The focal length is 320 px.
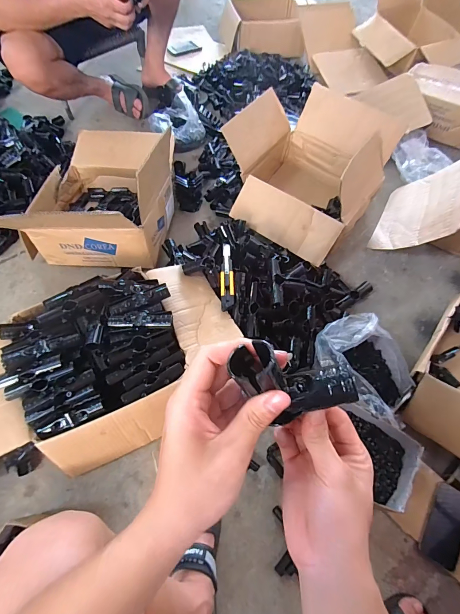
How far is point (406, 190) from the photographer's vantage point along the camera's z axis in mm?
1112

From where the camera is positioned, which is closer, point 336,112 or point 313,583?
point 313,583

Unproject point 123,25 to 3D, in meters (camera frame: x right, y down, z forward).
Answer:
(-0.310, -0.822, 0.949)

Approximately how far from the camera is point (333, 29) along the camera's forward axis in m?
1.608

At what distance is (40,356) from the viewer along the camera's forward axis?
0.616 m

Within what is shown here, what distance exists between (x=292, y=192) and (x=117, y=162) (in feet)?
2.042

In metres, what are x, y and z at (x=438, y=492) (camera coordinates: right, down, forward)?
(0.437, 0.389, 0.681)

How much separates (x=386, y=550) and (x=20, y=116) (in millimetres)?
1766

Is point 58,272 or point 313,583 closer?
point 313,583

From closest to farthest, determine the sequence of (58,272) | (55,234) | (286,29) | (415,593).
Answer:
(415,593) → (55,234) → (58,272) → (286,29)

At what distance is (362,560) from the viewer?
0.249m

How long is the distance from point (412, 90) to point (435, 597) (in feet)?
4.952

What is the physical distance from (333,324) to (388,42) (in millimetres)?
1635

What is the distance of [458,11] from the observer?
1.558 metres

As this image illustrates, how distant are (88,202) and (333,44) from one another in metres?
1.460

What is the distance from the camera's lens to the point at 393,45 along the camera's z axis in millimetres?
1552

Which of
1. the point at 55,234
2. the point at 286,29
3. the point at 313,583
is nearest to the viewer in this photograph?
the point at 313,583

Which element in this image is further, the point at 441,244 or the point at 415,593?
the point at 441,244

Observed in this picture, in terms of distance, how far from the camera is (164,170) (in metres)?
0.903

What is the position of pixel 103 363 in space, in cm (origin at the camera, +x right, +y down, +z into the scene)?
(-25.1, 11.2, 64.6)

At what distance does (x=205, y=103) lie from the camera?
1.379 m

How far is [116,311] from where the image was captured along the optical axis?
0.688m

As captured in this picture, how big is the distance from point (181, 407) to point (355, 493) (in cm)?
15.3
